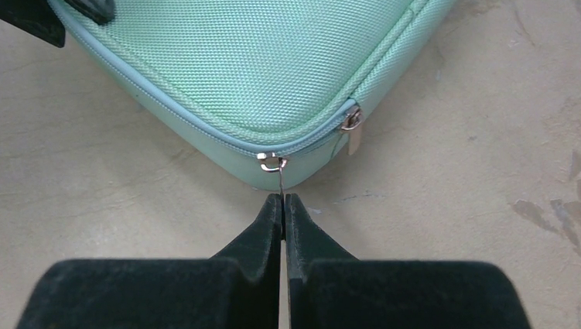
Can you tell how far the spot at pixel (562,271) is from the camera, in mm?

222 millimeters

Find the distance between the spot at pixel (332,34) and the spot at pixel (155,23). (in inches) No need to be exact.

3 inches

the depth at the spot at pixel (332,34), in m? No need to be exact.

0.15 meters

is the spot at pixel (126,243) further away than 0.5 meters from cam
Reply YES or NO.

NO

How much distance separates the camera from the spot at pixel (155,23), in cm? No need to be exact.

15 centimeters

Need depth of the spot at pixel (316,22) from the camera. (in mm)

151 millimeters

